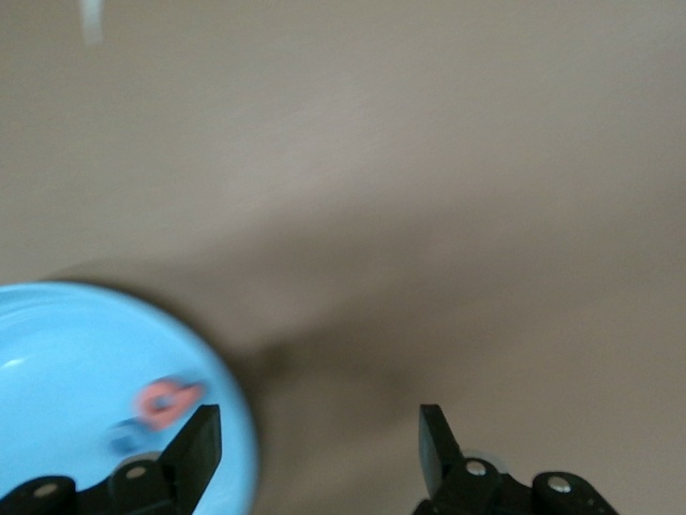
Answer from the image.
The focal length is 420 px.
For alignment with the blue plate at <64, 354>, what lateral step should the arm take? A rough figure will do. About 6in left, I think.
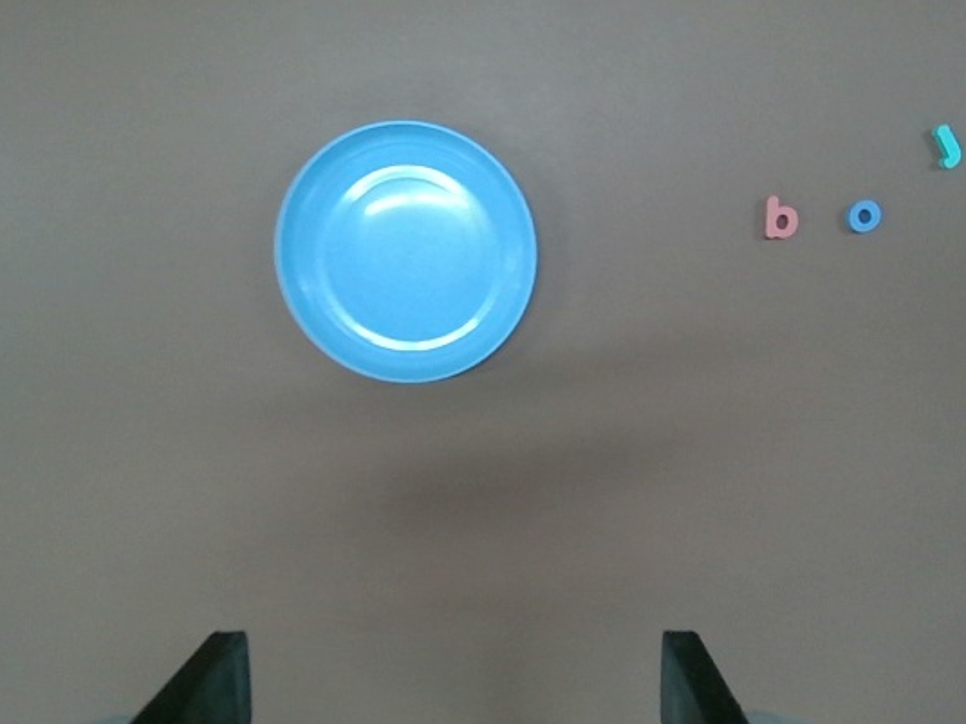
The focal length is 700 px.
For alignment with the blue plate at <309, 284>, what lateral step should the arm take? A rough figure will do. About 6in left, I think.
